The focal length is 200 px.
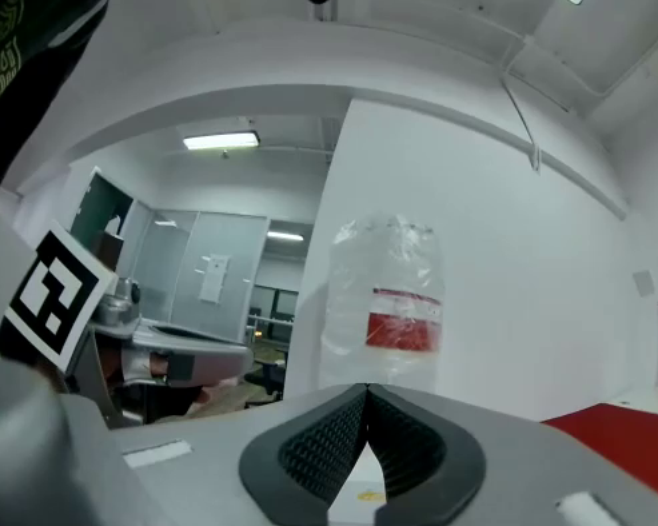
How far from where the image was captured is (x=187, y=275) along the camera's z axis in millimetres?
2701

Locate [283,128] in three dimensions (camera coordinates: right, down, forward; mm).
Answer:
(-616, -1673, 2347)

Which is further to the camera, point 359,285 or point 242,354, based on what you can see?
point 359,285

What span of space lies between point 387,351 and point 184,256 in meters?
3.335

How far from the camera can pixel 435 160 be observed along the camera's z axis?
719 millimetres

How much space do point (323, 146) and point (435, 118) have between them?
5.996 ft

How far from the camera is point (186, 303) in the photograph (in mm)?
2600

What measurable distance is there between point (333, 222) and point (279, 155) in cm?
284.7

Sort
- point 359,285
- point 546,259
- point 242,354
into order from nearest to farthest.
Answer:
point 242,354, point 359,285, point 546,259

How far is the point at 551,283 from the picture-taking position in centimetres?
53.2

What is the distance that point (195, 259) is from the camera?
273.9 cm

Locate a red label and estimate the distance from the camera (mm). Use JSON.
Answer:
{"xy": [402, 323], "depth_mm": 300}

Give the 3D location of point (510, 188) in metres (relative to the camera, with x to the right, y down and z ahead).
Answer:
(0.798, -0.363, 0.665)

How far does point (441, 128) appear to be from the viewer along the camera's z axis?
0.775 metres

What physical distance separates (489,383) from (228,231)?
311.6cm

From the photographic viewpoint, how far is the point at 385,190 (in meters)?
0.691

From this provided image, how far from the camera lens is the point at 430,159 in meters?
0.722

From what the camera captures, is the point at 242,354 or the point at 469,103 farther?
the point at 469,103
